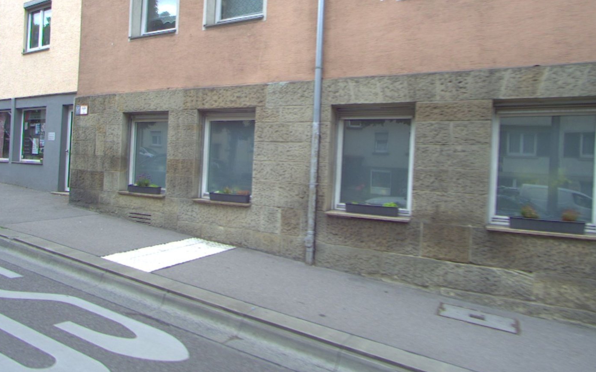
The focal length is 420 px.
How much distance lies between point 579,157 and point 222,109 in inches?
201

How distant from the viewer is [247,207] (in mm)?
6903

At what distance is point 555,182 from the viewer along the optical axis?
559cm

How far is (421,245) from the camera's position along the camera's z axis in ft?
19.1

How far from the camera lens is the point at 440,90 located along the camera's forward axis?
574 cm

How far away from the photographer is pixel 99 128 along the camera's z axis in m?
8.41

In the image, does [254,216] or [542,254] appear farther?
[254,216]

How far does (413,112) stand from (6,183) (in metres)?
11.5

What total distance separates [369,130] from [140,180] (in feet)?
14.3

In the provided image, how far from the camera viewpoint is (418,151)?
584 cm

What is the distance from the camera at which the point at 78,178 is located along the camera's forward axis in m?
8.66

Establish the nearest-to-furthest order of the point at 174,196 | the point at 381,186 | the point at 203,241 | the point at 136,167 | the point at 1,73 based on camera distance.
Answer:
the point at 381,186
the point at 203,241
the point at 174,196
the point at 136,167
the point at 1,73

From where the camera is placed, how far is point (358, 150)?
21.7 feet

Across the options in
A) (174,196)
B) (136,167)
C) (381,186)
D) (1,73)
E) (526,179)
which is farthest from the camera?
(1,73)

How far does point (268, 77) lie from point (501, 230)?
3944 millimetres

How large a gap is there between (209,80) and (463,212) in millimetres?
4530

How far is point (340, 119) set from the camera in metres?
6.55

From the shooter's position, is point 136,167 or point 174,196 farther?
point 136,167

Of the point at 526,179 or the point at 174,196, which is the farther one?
the point at 174,196

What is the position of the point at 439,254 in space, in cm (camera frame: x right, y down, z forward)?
(182, 86, 573)

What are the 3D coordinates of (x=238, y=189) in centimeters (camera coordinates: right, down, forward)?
(-104, 7, 736)

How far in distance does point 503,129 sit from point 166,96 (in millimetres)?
5476

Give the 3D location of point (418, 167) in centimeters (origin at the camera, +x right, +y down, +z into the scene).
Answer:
(161, -24, 586)
